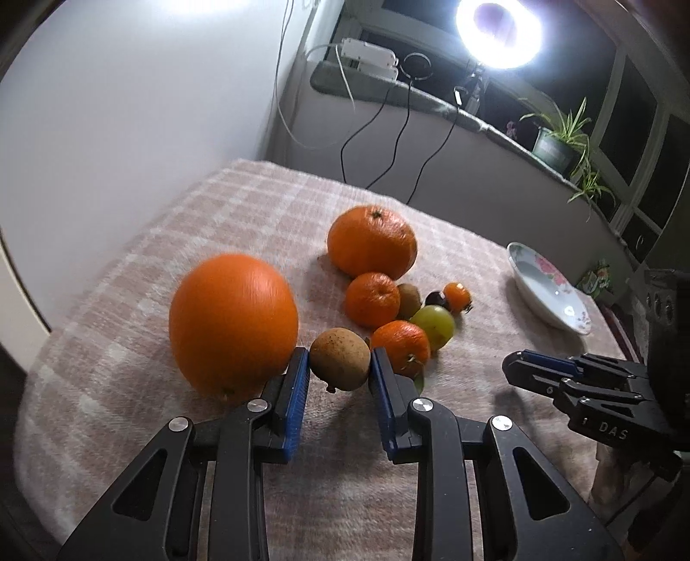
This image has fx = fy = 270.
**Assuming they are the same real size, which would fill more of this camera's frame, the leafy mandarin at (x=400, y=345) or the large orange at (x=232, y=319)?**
the large orange

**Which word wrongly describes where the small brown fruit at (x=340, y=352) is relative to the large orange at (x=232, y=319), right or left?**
left

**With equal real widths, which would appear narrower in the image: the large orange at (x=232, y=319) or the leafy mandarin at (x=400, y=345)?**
the leafy mandarin

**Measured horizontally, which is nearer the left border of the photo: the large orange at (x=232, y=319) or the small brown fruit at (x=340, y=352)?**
the large orange

